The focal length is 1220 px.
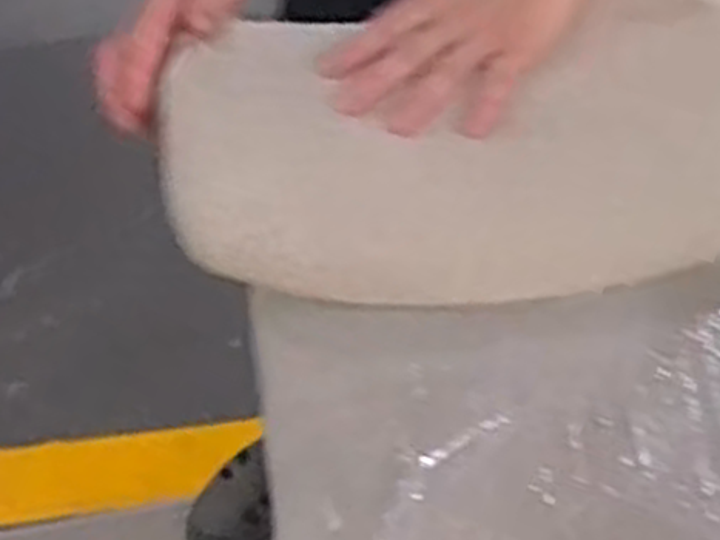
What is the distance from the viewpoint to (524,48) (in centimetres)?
78.8

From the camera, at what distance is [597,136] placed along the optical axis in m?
0.76

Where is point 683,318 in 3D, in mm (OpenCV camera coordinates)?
(194, 29, 717)

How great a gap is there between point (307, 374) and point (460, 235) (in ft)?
0.42

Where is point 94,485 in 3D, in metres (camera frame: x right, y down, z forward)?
(-0.344, 0.280, 1.591)

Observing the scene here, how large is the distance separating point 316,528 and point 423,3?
347 mm

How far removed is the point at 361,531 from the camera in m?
0.67

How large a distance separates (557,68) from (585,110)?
3.4 centimetres

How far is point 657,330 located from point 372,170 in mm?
199

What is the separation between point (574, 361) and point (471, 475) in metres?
0.10

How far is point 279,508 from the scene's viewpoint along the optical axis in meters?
0.69

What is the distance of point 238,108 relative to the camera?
2.448 ft

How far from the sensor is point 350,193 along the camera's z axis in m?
0.75

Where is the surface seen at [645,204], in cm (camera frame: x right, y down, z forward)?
(17.6, -4.0, 74.4)

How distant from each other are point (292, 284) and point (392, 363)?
0.08 metres

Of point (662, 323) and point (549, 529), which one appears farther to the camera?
point (662, 323)

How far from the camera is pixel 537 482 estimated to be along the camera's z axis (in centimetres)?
66.8

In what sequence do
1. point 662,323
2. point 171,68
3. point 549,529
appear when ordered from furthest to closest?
point 171,68
point 662,323
point 549,529

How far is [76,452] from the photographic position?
63.88 inches

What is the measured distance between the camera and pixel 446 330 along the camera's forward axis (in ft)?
2.40

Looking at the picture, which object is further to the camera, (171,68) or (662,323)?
(171,68)

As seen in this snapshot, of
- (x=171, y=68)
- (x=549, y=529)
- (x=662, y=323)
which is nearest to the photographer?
(x=549, y=529)
